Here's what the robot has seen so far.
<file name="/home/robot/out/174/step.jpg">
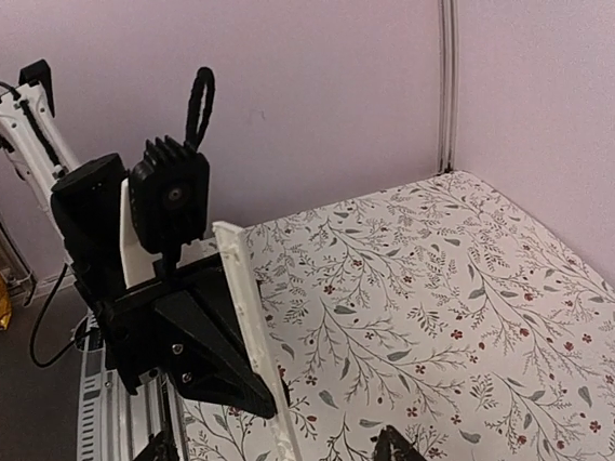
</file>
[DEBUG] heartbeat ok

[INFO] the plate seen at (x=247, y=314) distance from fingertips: 5.6 centimetres.
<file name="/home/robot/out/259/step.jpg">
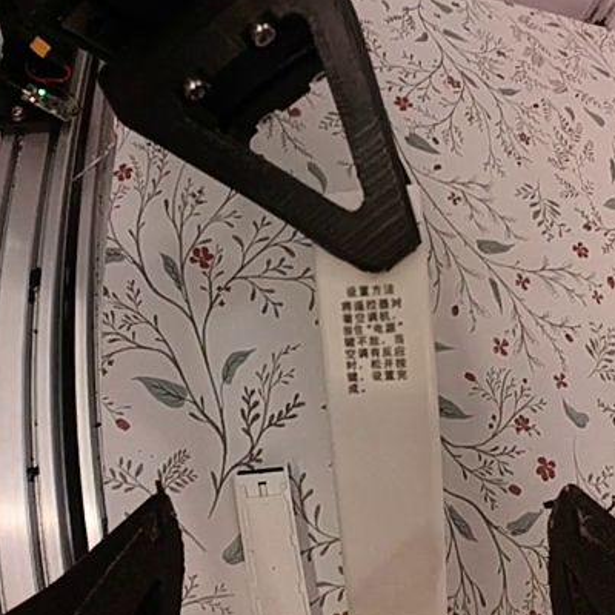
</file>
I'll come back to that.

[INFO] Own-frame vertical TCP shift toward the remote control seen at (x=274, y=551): Down.
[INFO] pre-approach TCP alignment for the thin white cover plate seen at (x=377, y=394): Right 0.4 centimetres, up 0.2 centimetres.
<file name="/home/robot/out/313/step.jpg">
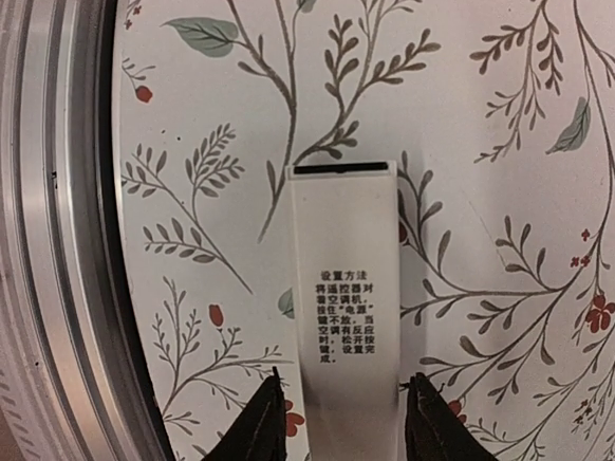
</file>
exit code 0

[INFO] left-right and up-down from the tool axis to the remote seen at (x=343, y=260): Left 0.0 centimetres, up 3.6 centimetres.
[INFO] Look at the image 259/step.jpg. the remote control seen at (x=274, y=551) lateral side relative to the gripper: Left.
